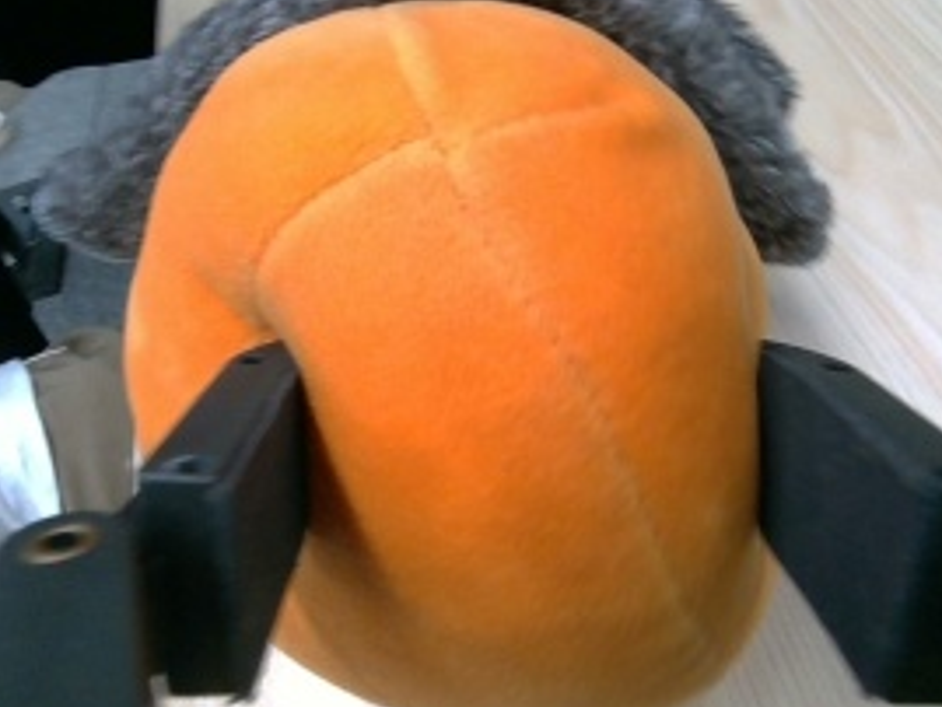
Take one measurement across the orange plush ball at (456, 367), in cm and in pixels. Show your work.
True size ≈ 8.9 cm
Opposite edges: (131, 372), (754, 364)
Apparent size = √((754 − 131)² + (372 − 364)²) = 623 px
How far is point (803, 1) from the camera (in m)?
0.295
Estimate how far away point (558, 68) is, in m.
0.087
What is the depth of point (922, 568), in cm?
6.7
